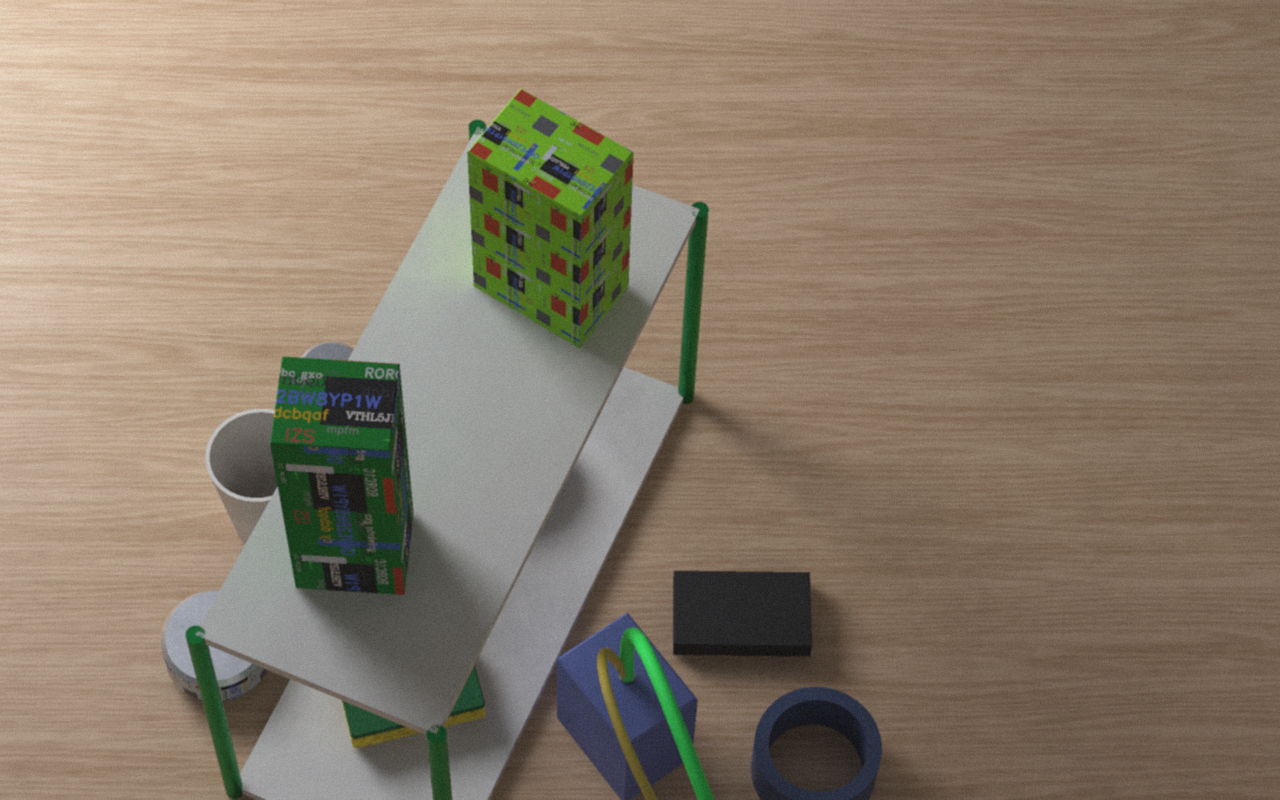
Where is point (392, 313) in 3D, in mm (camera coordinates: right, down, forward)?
(-182, -63, 2184)

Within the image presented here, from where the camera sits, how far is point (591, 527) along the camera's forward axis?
2.41m

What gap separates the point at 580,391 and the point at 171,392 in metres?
0.47

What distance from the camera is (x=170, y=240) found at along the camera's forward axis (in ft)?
8.36

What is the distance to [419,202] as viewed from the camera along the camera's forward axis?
2.57 metres

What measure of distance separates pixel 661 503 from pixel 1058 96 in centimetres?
54.2

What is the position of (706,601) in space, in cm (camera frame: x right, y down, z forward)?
(5.3, 16.0, 236.9)

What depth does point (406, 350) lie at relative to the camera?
7.117 feet

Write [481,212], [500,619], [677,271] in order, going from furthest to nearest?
[677,271], [500,619], [481,212]

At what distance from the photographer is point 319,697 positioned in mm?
2332

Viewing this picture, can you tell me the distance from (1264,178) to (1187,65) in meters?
0.13

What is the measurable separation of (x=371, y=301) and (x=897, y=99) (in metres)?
0.50

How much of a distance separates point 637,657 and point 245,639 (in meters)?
0.33

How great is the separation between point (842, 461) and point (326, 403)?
2.185 feet

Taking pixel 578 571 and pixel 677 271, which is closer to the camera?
pixel 578 571

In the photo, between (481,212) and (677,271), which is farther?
(677,271)

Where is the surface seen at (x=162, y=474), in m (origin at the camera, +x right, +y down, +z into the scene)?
(-0.391, 0.061, 2.437)

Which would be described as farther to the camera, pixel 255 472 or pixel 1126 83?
pixel 1126 83

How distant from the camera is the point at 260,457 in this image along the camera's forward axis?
7.831 ft

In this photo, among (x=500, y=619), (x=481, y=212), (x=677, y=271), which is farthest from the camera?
(x=677, y=271)

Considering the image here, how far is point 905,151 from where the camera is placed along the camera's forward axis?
2.61m

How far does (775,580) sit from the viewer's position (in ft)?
7.81

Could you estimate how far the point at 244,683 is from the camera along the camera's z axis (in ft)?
7.62
